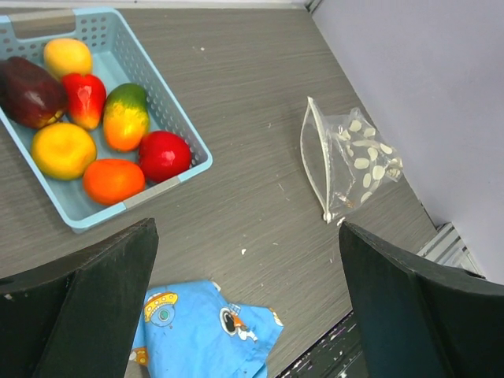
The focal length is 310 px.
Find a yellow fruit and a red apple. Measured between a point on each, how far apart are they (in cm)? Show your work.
Yellow fruit: at (64, 149), depth ≈ 39.1 cm
Red apple: at (165, 157), depth ≈ 43.4 cm
Gap in the image plane ≈ 11.9 cm
Depth gap = 43.4 - 39.1 = 4.3 cm
Distance = √(gap in the image plane² + depth gap²) = √(11.9² + 4.3²) = 12.7 cm
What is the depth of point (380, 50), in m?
0.805
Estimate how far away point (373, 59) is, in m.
0.827
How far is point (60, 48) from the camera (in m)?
0.438
